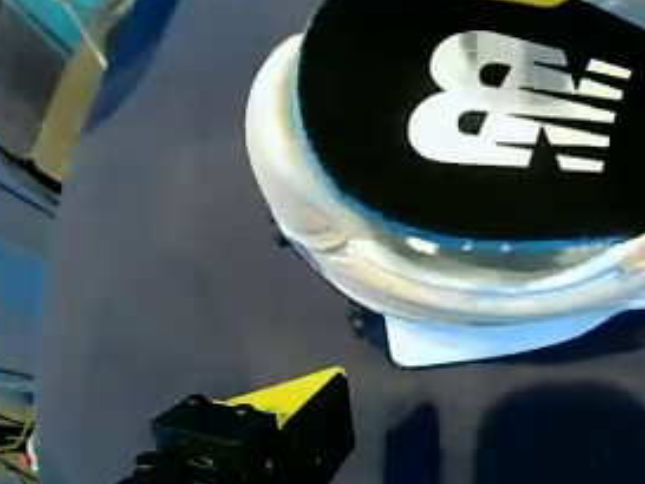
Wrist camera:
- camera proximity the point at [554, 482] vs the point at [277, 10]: The point at [554, 482]
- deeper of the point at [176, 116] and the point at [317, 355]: The point at [176, 116]
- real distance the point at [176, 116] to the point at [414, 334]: 8.4 inches
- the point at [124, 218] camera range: 11.9 inches
